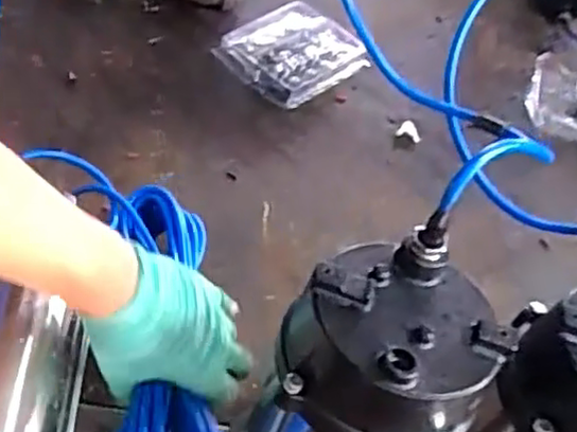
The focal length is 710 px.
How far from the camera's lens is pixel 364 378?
1.340 feet

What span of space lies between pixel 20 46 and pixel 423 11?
62.0cm

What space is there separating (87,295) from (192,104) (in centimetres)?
49.0

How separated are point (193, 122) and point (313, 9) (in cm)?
27.4

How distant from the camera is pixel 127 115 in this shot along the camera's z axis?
865 millimetres

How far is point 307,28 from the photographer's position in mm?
1006

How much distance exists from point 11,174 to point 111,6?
0.66 meters

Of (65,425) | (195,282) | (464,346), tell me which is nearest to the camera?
(464,346)

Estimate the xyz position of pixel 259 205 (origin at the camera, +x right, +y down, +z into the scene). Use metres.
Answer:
(-0.036, -0.011, 0.803)

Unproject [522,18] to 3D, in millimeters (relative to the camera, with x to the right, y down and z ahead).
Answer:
(324, -285, 1145)

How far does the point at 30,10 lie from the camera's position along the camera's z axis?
935 millimetres

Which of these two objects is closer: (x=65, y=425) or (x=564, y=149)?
(x=65, y=425)

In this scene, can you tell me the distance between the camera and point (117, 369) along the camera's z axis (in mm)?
512

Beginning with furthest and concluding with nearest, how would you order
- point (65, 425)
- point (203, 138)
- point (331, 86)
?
point (331, 86)
point (203, 138)
point (65, 425)

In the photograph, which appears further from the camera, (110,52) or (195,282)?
(110,52)

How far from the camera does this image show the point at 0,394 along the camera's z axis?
49.9cm

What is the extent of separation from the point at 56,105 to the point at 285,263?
0.35m

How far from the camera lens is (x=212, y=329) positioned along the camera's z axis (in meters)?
0.53

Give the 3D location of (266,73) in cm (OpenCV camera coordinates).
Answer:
(-3.3, -18.4, 94.5)

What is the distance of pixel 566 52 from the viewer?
43.83 inches

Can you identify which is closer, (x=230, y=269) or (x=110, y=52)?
(x=230, y=269)

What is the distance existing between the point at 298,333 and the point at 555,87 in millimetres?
707

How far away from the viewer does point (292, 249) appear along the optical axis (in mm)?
784
